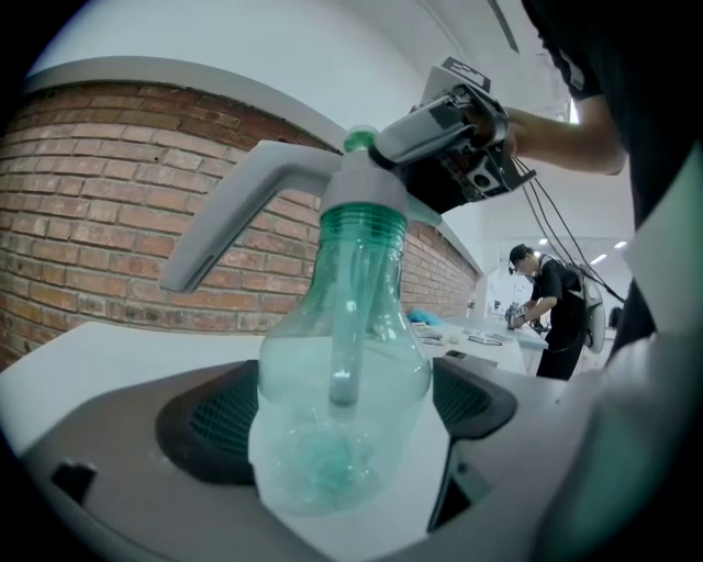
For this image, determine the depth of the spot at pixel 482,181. approximately 12.4 cm
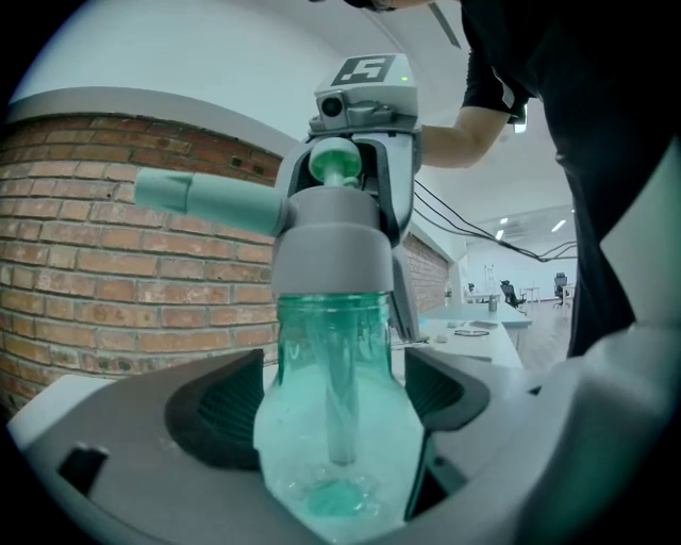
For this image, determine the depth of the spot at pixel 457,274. approximately 251.2 cm
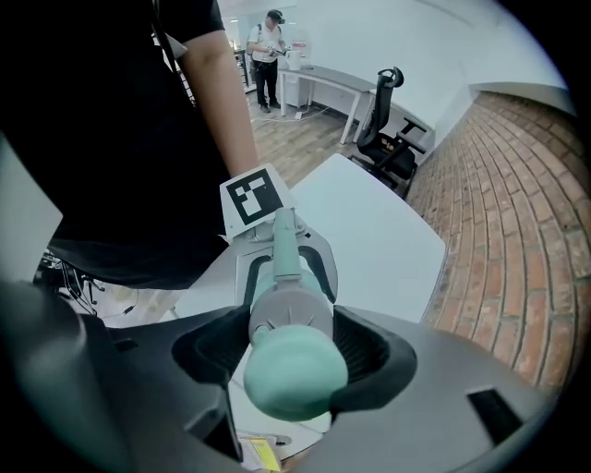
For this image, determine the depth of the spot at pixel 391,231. approximately 40.3 cm
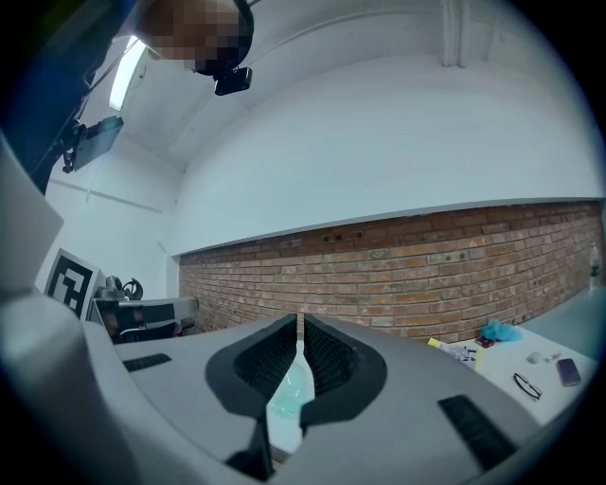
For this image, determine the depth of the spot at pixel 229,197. approximately 112.0 cm
